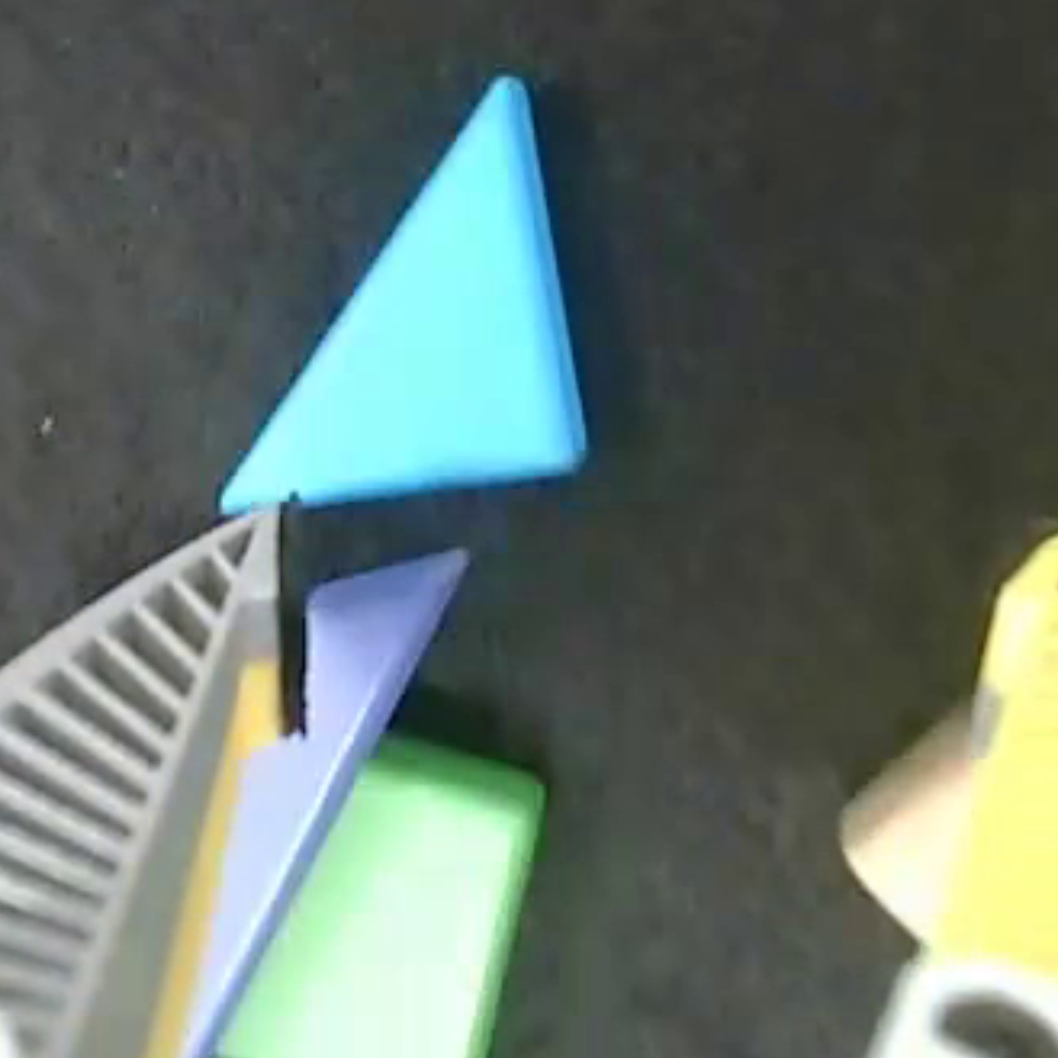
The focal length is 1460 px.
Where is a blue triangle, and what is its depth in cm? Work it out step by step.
Location: (438, 381)
Opposite edges: (357, 287), (585, 437)
Span in the image = √((585 - 357)² + (437 - 287)²) = 273 px
Physical span ≈ 2.3 cm
Depth = focal length × physical span / span in the image = 1460 × 2.3 / 273 = 12.3 cm
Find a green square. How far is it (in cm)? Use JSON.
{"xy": [364, 1014], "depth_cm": 13.1}
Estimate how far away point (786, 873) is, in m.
0.13
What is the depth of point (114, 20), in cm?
13.5
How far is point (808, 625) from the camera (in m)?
0.12
